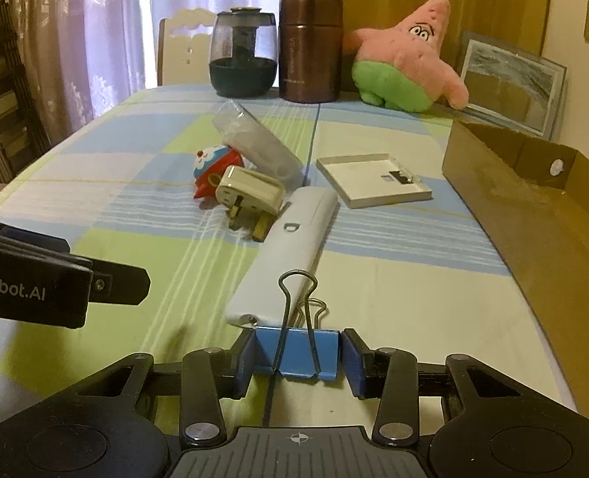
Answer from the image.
### Could you tell me how far apart point (x=161, y=83) and point (x=362, y=358) really are?
a: 88.2 centimetres
b: 145.8 centimetres
b

### Guess how far point (x=119, y=14) is from the lens.
a: 71.1 centimetres
b: 114.3 centimetres
b

### Compare point (x=161, y=83) with point (x=427, y=340): which one is closer to the camera?
a: point (x=161, y=83)
b: point (x=427, y=340)
b

